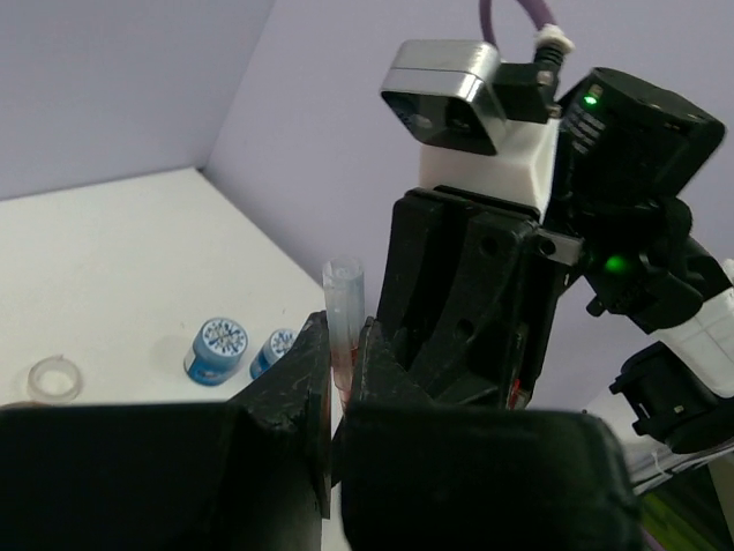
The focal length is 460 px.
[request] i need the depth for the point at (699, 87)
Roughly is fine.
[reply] 58cm
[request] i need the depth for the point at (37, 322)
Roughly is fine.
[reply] 53cm
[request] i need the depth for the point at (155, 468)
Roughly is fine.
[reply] 3cm
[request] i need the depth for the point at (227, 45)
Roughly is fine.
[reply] 76cm
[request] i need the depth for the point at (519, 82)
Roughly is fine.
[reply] 15cm
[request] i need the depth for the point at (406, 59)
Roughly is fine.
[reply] 16cm
